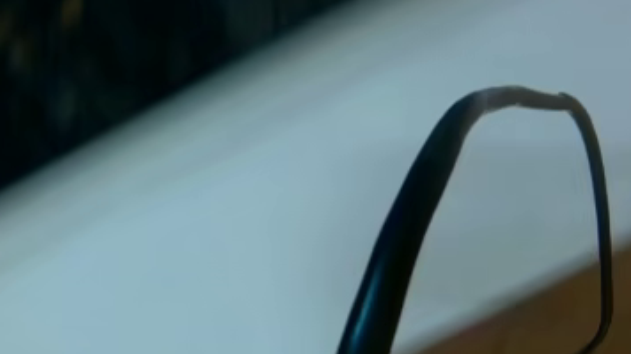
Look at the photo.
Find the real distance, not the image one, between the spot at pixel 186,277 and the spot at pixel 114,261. Around 68 millimetres, point to point.
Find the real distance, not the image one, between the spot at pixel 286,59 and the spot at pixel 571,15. Around 241 millimetres, point to point.
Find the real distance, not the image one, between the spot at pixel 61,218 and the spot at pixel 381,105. Around 279 millimetres, point to point.
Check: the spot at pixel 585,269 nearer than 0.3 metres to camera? No.
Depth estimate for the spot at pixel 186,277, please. Its depth is about 515 millimetres.
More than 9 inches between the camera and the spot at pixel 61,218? Yes.
